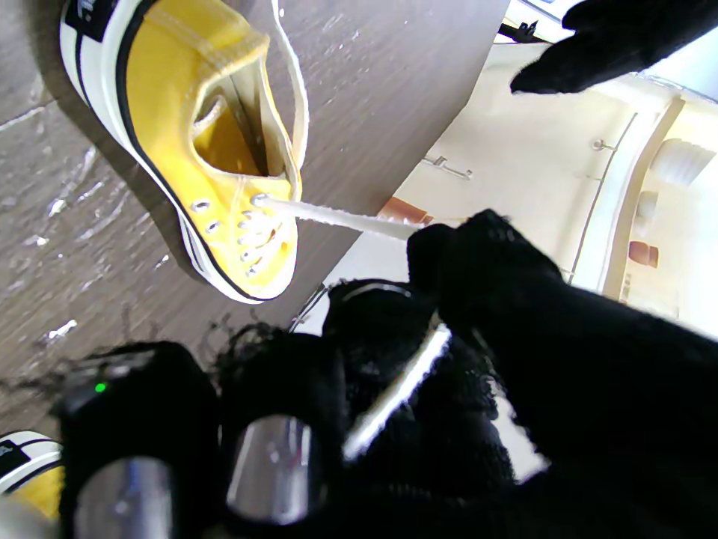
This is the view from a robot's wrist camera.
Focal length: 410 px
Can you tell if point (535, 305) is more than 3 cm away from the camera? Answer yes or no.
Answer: yes
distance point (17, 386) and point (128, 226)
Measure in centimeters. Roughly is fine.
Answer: Roughly 10 cm in a straight line.
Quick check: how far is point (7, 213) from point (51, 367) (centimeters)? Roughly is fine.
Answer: They're about 10 cm apart.
